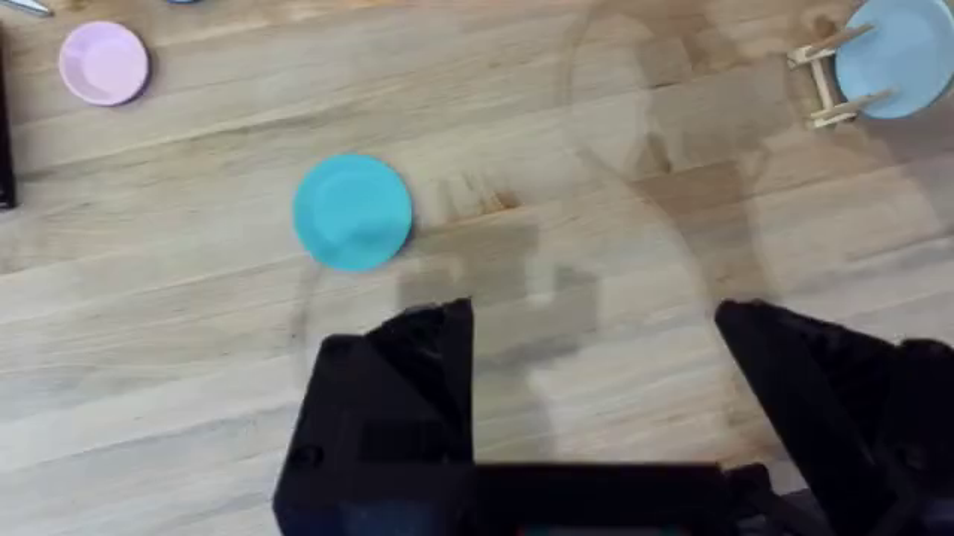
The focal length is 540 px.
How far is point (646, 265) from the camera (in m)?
0.56
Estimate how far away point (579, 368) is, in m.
0.56
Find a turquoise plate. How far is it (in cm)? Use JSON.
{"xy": [352, 212], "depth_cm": 53.8}
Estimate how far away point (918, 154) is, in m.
0.58
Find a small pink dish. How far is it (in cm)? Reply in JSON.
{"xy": [105, 63], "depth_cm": 52.2}
